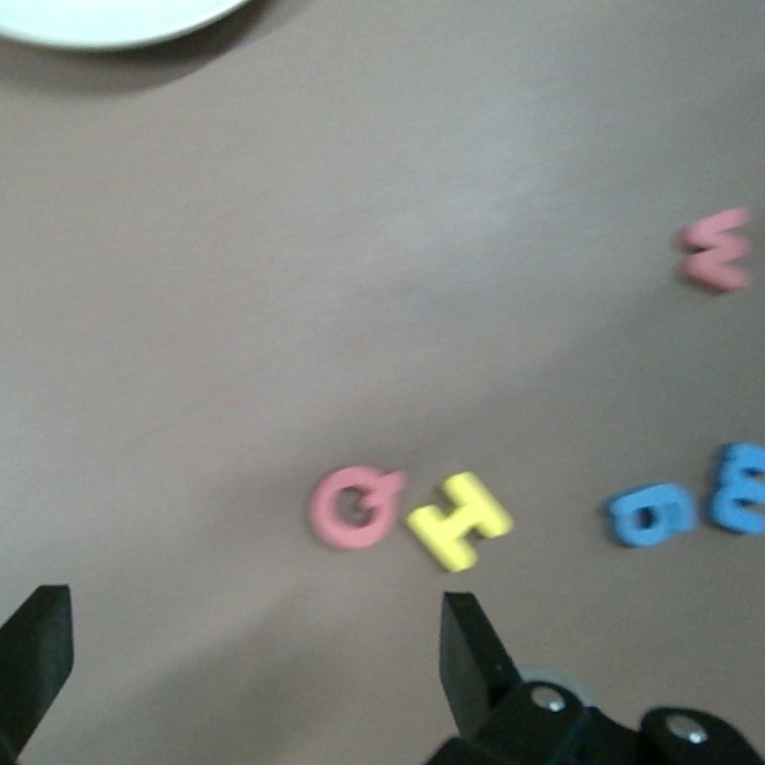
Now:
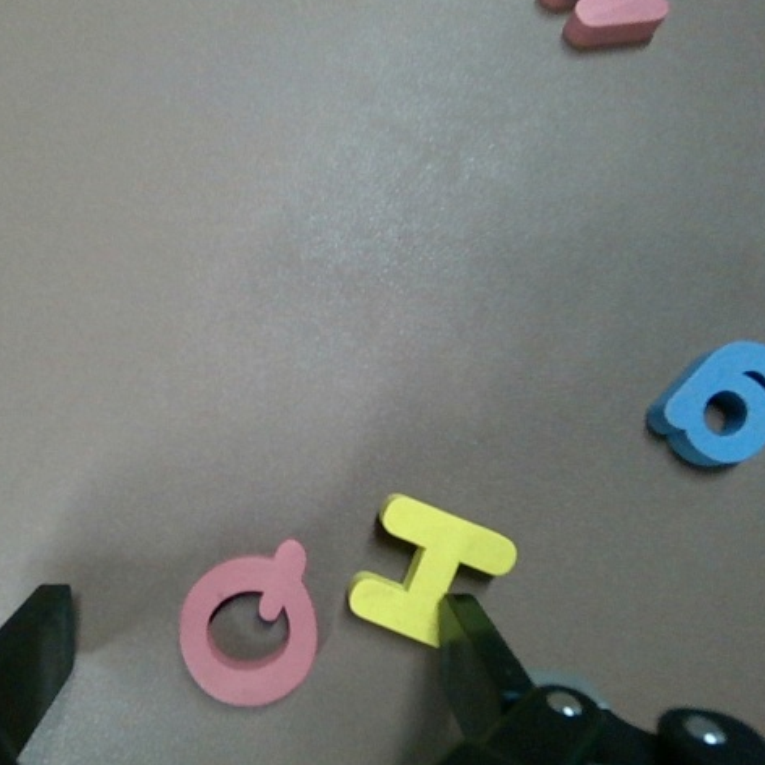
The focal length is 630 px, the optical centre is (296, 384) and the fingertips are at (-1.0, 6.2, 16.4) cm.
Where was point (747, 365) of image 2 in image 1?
[672, 499]
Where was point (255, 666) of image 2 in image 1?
[347, 529]
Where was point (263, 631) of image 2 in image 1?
[357, 512]
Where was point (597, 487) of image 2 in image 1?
[560, 523]
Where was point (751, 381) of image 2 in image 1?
[671, 508]
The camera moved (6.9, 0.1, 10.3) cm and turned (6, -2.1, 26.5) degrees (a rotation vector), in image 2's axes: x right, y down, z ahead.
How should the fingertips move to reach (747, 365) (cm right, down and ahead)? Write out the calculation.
In image 1: (672, 499)
Lens distortion: small, but there's too little parallax to triangulate reliably
Depth by eye ≈ 15.3 cm
Right of the camera ≈ 11.1 cm
Down from the camera ≈ -0.5 cm
Offset = (right, down, depth) − fingertips = (11.1, -0.5, 15.3) − (-1.0, 6.2, 16.4) = (12.1, -6.7, -1.1) cm
Would closing now pinch that exact spot? no
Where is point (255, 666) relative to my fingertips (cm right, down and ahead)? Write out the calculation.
In image 1: (347, 529)
Lens distortion: small
Without the rotation = (347, 529) rotated by (-6, 2.1, -26.5) degrees = (448, 554)
Disparity in x = 448 − 255 = 193 px
Pixels from centre = 448 − 296 = 152 px
Depth = (focal length × move right − pixels from centre × move ahead) ÷ disparity = (630 × 6.9 − 152 × 10.3) ÷ 193 = (4347 − 1565.6) ÷ 193 = 2781.4 ÷ 193 = 14.4 cm
Right of the camera = (x − centre x) × depth ÷ focal length = (255 − 296) × 14.4 ÷ 630 = -0.9 cm
Down from the camera = (y − centre y) × depth ÷ focal length = (666 − 384) × 14.4 ÷ 630 = 6.4 cm
Offset = (right, down, depth) − fingertips = (-0.9, 6.4, 14.4) − (-1.0, 6.2, 16.4) = (0.1, 0.2, -2.0) cm
Would closing now pinch that exact spot? yes
